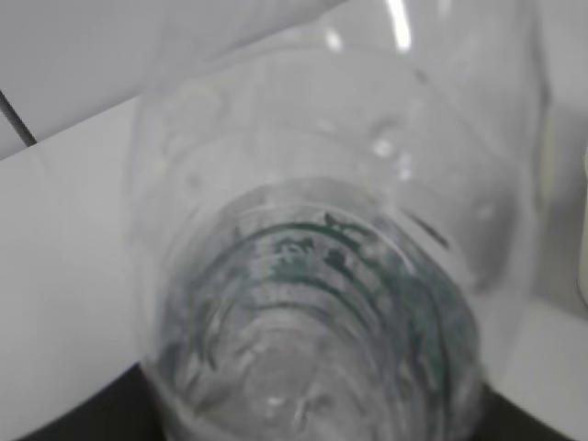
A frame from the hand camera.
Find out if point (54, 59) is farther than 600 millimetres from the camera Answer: No.
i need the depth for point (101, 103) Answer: Somewhere near 39.9 centimetres.
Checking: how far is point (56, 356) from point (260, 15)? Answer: Around 31.2 centimetres, point to point.
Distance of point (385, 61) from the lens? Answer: That's 39.5 centimetres.
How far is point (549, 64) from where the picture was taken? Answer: I'd estimate 36.5 centimetres.
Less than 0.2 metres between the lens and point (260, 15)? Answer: No.
